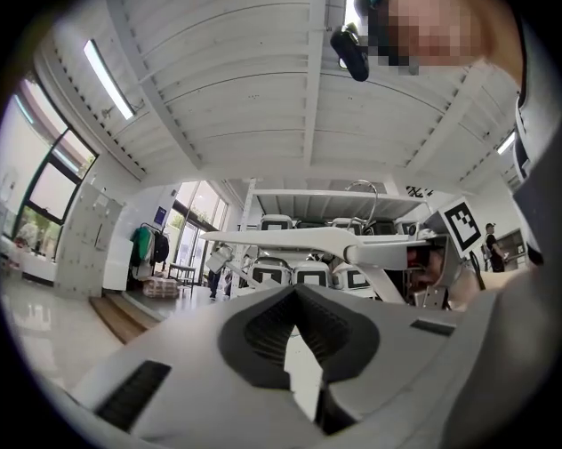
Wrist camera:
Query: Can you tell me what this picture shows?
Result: It is a fisheye view from a gripper inside a bright white room with large windows, clothes hanging on a rack, shelves of white items, and a person with a blurred face close to the camera.
Query: Please give distance of the point at column 292, row 105 from the ceiling seen at column 262, row 102. Use centimeters. Return JSON.
Result: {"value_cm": 33}
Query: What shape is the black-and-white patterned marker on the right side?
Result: It is square, though it looks tilted in this view.
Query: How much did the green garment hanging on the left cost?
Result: I can't tell its price from the photo.
Query: Between the ceiling seen at column 262, row 102 and the point at column 195, row 225, which is further from where the shot was taken? Return JSON.
Result: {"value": "point at column 195, row 225"}
Query: Tell me which of the point at column 292, row 105 and the point at column 316, row 265 sits nearer to the lens. Return JSON.
Result: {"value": "point at column 316, row 265"}
Query: Could you figure out which of the point at column 189, row 206 and the point at column 216, row 177 is farther away? Return JSON.
Result: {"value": "point at column 189, row 206"}
